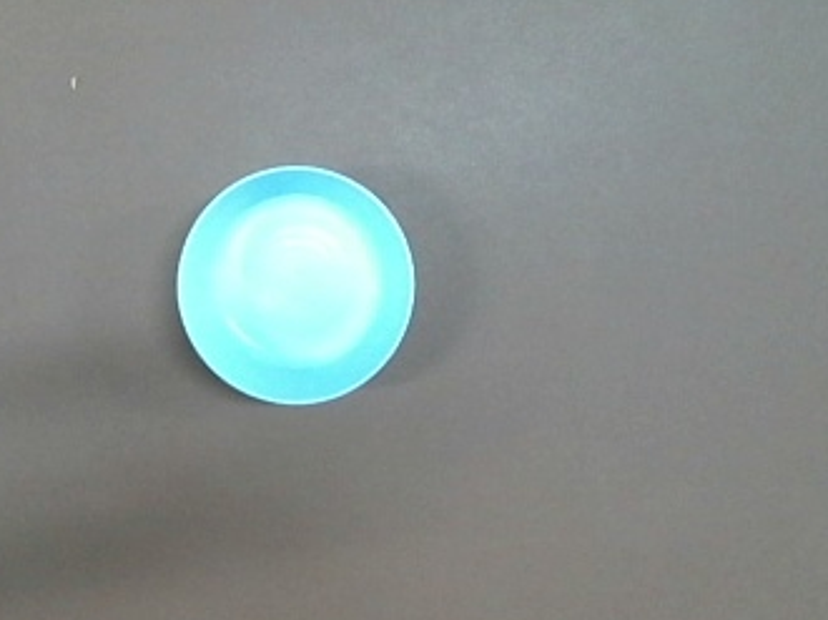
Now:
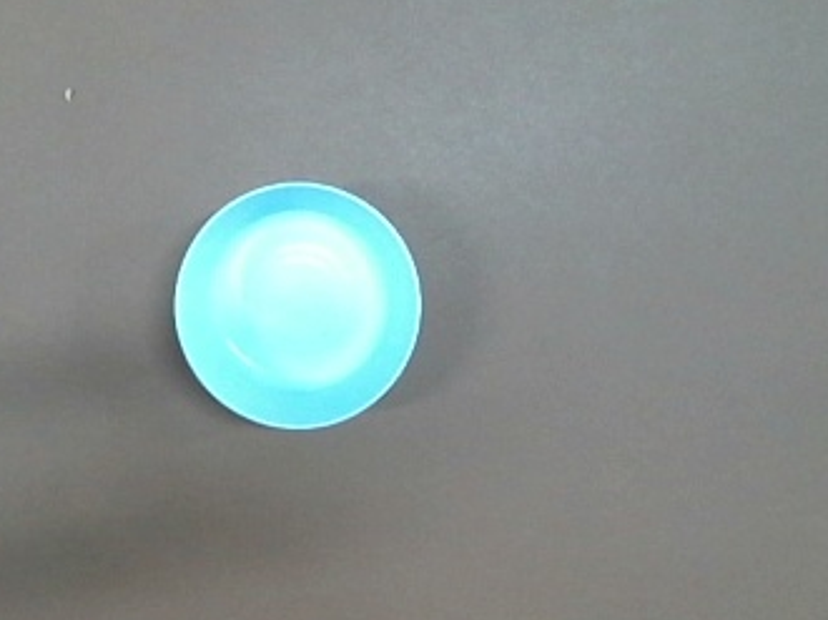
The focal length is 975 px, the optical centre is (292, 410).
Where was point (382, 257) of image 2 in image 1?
[377, 239]
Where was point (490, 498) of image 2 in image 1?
[483, 472]
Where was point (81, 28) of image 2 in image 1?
[86, 18]
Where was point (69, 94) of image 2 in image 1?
[74, 82]
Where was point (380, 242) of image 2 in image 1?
[375, 224]
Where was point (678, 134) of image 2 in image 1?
[663, 119]
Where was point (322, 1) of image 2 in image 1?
out of view
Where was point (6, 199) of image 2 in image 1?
[14, 184]
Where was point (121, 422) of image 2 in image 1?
[126, 400]
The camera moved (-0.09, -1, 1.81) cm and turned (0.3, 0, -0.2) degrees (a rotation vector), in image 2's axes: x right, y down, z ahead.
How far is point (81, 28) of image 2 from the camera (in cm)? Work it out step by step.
Same point in image 1: (86, 18)
Lens distortion: small
Without the rotation = (86, 18) rotated by (-0.3, 0, 0.2) degrees = (88, 23)
Shift in x = 88 - 81 = 7 px, too small to triangulate
Depth: about 49.1 cm
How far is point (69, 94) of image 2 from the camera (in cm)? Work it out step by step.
Same point in image 1: (74, 82)
Lens distortion: small
Without the rotation = (74, 82) rotated by (-0.3, 0, 0.2) degrees = (76, 87)
Shift in x = 76 - 69 = 7 px, too small to triangulate
Depth: about 49.9 cm
